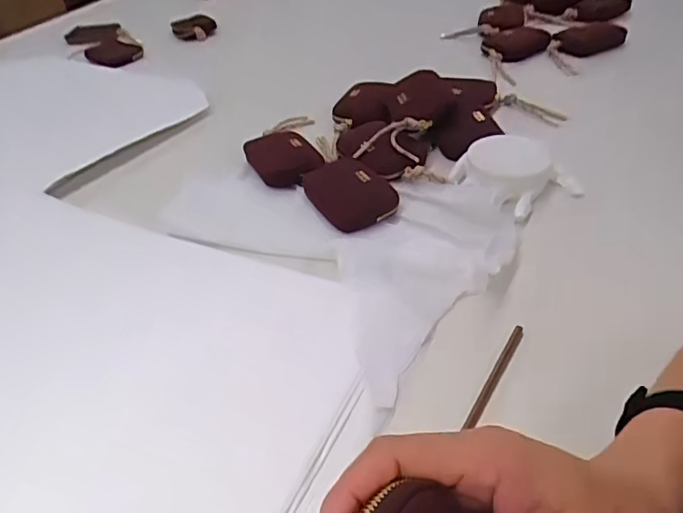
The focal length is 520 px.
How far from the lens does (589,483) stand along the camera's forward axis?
0.206m

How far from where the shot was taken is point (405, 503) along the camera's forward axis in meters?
0.185

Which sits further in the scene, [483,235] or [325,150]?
[325,150]

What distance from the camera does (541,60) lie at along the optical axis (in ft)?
2.873

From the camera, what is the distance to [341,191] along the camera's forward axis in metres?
0.598

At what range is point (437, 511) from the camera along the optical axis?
18.6 cm

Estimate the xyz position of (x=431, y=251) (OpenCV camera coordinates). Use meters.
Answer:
(0.091, -0.005, 0.527)

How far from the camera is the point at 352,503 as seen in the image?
187mm

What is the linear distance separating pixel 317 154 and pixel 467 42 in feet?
1.658

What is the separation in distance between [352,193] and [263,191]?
0.131 meters

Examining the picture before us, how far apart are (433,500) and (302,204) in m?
0.491

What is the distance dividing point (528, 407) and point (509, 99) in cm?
43.4

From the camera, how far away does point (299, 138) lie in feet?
2.414

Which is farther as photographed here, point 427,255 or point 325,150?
point 325,150

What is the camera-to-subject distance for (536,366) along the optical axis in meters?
0.534

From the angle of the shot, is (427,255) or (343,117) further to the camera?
(343,117)

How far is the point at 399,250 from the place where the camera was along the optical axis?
530 millimetres

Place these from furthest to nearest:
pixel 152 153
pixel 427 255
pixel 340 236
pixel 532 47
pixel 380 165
pixel 532 47 → pixel 152 153 → pixel 380 165 → pixel 340 236 → pixel 427 255

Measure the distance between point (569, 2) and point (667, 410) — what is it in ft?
3.199

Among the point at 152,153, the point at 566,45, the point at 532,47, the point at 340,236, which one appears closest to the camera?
the point at 340,236

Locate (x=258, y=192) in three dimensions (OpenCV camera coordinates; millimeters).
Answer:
(-104, -81, 663)

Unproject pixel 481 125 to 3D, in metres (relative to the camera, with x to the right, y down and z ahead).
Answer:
(0.191, -0.178, 0.713)

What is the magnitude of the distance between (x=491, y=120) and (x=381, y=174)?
0.653 ft
